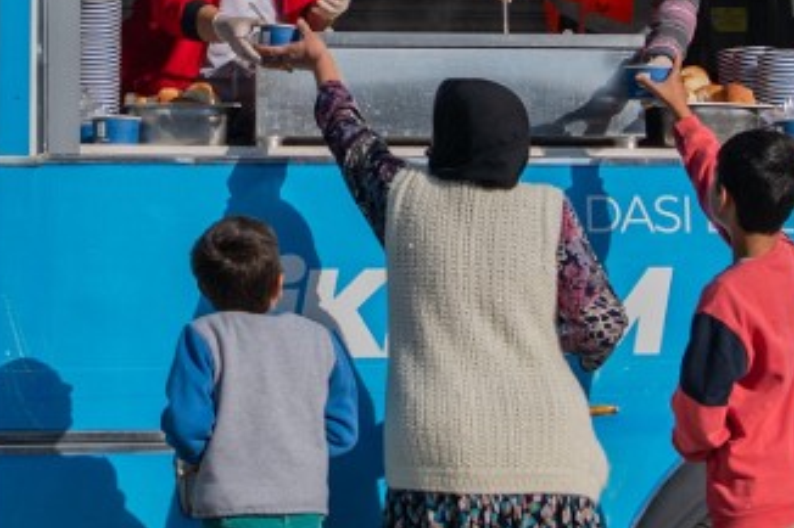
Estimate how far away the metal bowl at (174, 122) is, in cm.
442.6
